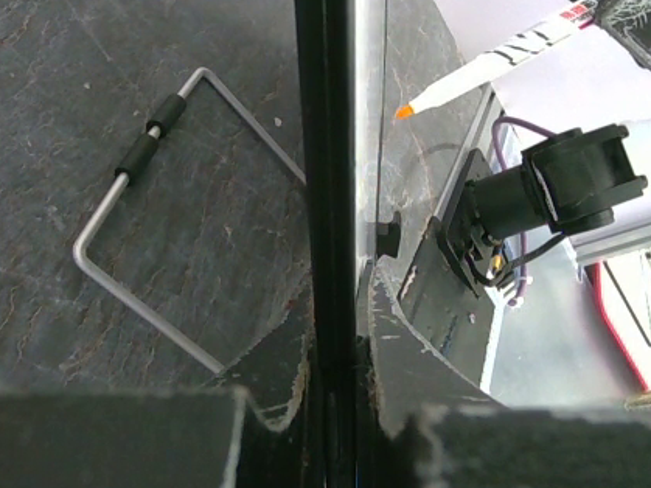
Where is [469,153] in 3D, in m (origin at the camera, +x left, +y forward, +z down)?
(-0.159, 0.660, -0.100)

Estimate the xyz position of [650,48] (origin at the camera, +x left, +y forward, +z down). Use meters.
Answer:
(-0.121, 0.217, -0.073)

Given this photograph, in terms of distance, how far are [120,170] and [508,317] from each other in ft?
1.441

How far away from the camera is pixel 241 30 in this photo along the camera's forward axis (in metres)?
0.380

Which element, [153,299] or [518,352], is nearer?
[153,299]

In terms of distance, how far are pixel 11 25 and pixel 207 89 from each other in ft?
0.357

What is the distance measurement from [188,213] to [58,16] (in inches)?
4.15

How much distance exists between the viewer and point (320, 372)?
0.297 feet

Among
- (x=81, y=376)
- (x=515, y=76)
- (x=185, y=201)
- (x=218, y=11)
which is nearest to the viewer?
(x=81, y=376)

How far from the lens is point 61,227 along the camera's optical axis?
240 mm

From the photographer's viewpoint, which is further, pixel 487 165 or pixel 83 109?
pixel 487 165

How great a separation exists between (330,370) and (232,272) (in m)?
0.224

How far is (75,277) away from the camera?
239 mm

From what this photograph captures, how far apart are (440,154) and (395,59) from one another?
0.337 feet

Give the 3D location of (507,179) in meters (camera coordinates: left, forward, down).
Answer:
(-0.169, 0.558, -0.060)

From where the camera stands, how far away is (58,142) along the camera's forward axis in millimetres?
249

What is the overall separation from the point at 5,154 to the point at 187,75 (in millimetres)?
120

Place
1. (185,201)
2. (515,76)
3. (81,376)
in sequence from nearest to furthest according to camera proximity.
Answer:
1. (81,376)
2. (185,201)
3. (515,76)

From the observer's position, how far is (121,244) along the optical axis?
260 mm

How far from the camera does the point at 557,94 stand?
31.83 inches

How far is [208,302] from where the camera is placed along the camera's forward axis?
291 mm

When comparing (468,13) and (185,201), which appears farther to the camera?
(468,13)

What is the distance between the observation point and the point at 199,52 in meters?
0.340
